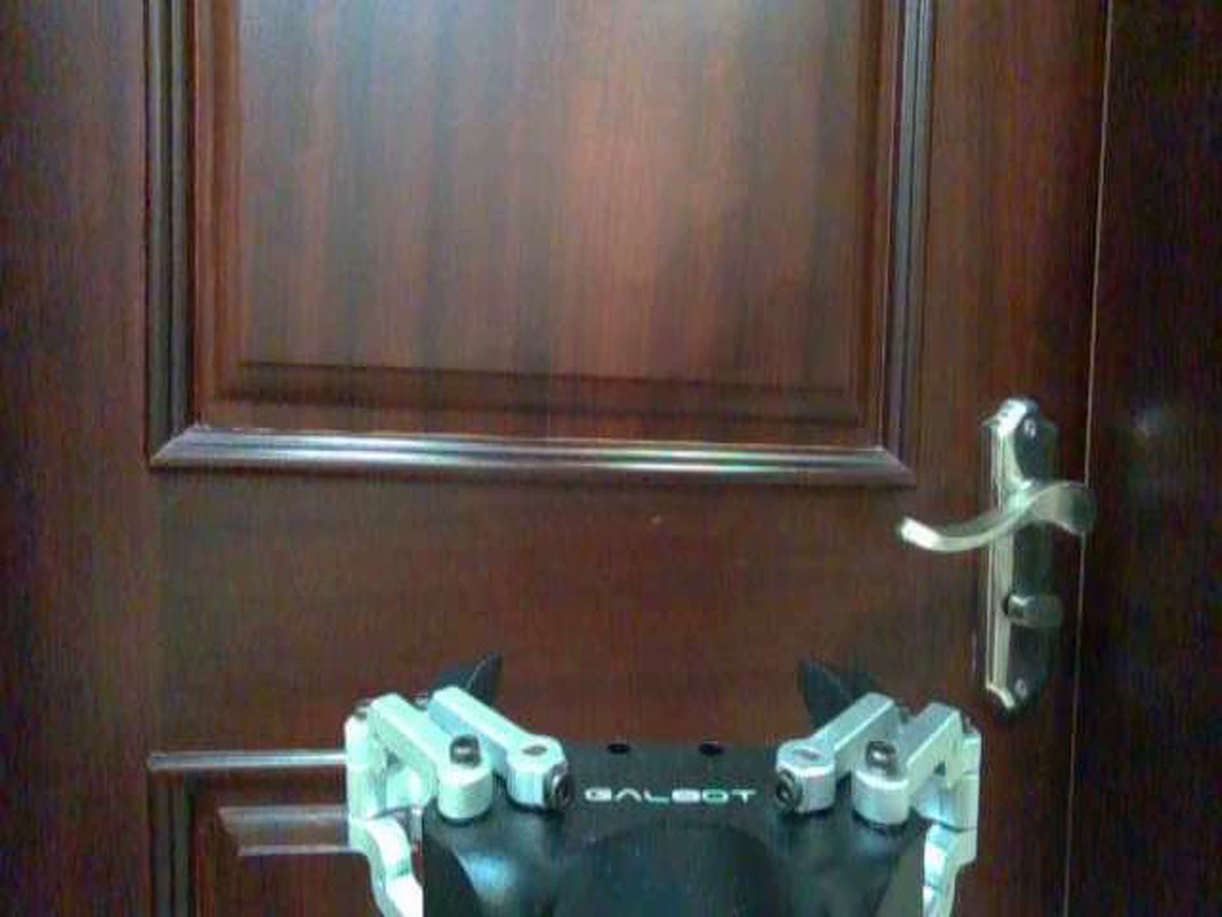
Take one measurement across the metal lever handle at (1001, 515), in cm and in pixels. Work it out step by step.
Real size: about 11.9 cm
Endpoints: (897, 530), (1094, 503)
Size in the image = sqrt((1094 - 897)^2 + (530 - 503)^2) = 199 px
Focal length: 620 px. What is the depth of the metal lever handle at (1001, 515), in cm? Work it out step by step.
Distance from the camera = focal length * real size / size in the image = 620 * 11.9 / 199 = 37.1 cm
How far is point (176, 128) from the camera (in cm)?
34.5
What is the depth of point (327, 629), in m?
0.366
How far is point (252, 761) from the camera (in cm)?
36.5
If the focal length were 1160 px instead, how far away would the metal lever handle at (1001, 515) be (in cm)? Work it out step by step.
Distance from the camera = focal length * real size / size in the image = 1160 * 11.9 / 199 = 69.4 cm
